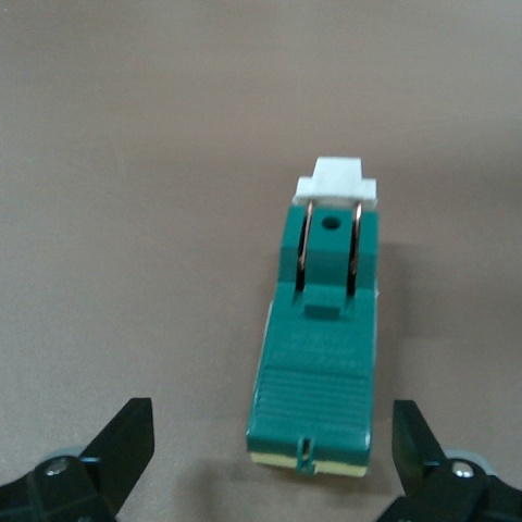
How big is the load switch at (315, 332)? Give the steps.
Physical span ≈ 14.0 cm
Edges: (305, 473), (329, 158)
Span in pixels = sqrt((329 - 305)^2 + (473 - 158)^2) = 316 px
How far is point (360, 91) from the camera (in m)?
0.362
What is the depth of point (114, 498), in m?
0.120
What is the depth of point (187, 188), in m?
0.278
